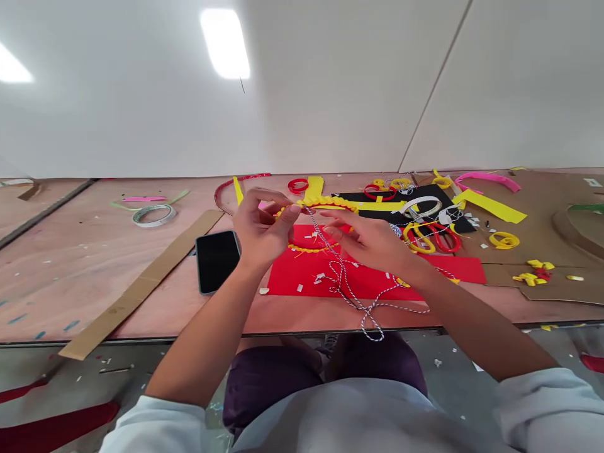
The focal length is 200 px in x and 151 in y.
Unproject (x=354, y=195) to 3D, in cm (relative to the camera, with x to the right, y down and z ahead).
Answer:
(14.8, -11.6, 55.2)

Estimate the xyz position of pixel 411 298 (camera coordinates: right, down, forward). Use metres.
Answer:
(0.187, 0.164, 0.328)

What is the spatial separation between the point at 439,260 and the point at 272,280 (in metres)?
0.33

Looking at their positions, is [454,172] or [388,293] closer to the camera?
[388,293]

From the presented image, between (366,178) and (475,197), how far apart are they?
0.30m

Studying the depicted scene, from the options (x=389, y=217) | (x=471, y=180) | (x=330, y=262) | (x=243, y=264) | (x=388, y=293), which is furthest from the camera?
(x=471, y=180)

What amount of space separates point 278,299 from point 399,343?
434 mm

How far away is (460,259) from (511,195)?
369 mm

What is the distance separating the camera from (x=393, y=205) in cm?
51.8

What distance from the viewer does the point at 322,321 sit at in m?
0.31

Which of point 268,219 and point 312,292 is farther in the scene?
point 312,292

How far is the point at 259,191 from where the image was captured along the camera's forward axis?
229 millimetres

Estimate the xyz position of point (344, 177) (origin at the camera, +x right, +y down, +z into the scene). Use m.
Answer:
(0.135, -0.205, 0.621)

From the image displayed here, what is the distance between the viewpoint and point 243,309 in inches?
10.67

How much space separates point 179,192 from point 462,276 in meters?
0.75

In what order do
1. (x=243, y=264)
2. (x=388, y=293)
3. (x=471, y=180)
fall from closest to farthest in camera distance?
(x=243, y=264), (x=388, y=293), (x=471, y=180)

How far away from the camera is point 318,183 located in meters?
0.60

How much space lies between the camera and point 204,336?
0.25m

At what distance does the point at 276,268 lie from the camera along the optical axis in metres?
0.39

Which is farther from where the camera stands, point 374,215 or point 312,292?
point 374,215

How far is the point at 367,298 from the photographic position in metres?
0.33

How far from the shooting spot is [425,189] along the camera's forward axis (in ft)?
1.80

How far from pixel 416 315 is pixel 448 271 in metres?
0.13
